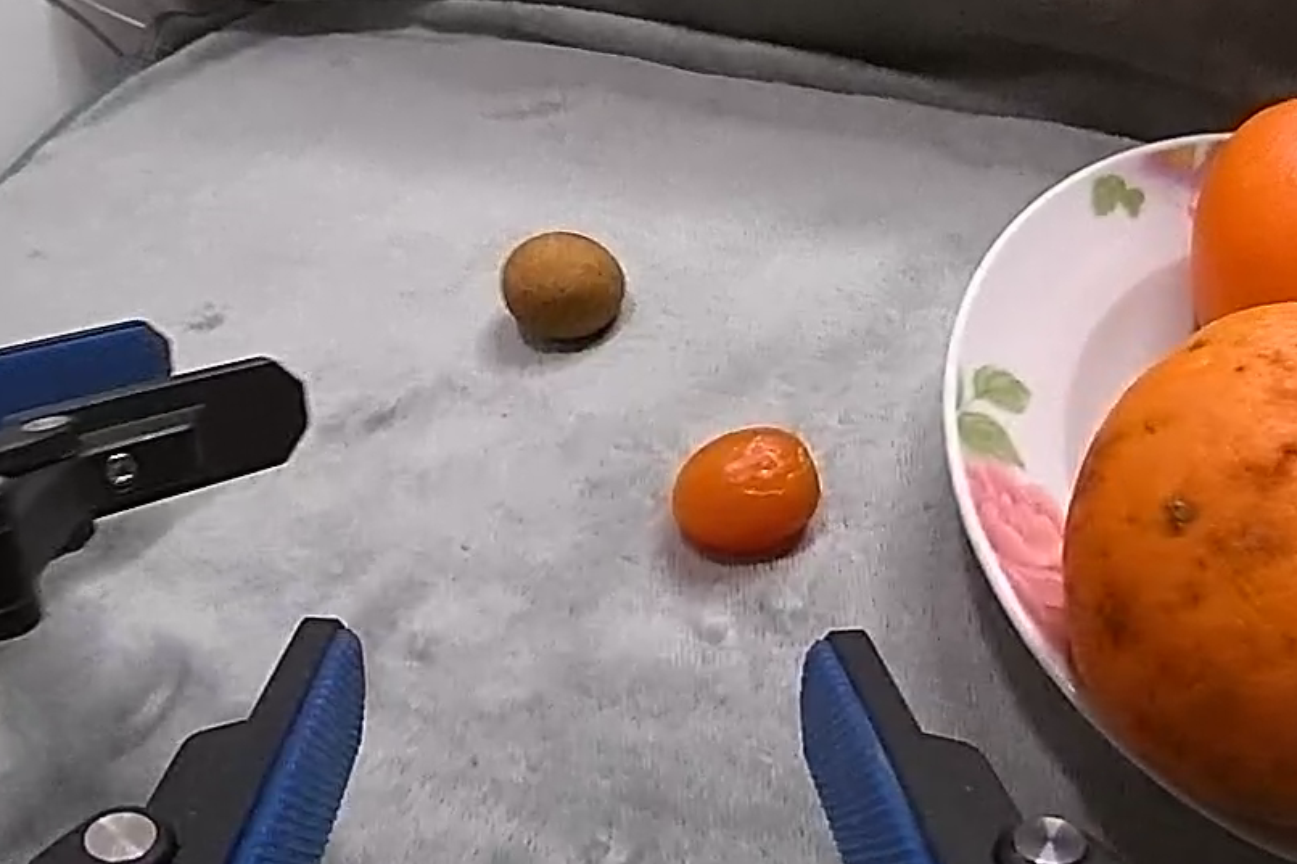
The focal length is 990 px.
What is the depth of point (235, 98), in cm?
39.1
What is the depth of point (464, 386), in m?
0.246
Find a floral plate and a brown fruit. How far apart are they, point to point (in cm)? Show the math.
Floral plate: pixel (1080, 298), depth: about 19.4 cm
Brown fruit: pixel (562, 282), depth: about 23.6 cm
Offset across the image: about 11.2 cm
Depth offset = 23.6 - 19.4 = 4.2 cm
Straight-line distance = sqrt(offset across the image^2 + depth offset^2) = sqrt(11.2^2 + 4.2^2) = 12.0 cm
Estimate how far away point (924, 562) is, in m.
0.184
